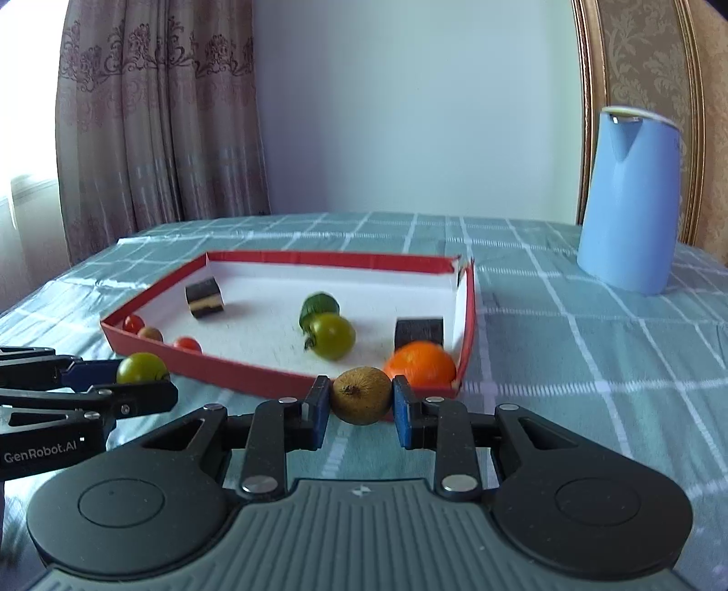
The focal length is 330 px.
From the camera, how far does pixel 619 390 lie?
0.19 meters

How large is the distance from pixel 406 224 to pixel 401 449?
0.47 metres

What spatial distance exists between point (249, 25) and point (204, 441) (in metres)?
1.62

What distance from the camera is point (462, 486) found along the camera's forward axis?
0.06m

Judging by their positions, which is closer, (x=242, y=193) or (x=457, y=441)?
(x=457, y=441)

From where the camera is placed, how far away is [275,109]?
121.4cm

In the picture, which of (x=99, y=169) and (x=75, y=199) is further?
(x=99, y=169)

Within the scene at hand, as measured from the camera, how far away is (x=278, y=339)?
285mm

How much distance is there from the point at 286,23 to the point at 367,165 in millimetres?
726

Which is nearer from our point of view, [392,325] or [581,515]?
[581,515]

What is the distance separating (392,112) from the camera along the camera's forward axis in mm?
1033

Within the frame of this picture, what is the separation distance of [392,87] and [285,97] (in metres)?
0.46

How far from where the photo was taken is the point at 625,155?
0.940 ft

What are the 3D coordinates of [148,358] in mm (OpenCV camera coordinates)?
(-124, 33, 172)

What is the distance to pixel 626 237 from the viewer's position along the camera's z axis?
1.050ft

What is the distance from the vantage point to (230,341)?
28.5 cm

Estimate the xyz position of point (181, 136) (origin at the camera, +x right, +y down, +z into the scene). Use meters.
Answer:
(-0.614, -0.575, 0.956)

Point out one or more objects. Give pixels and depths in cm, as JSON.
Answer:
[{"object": "brown kiwi-like fruit", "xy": [361, 394], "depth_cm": 12.5}]
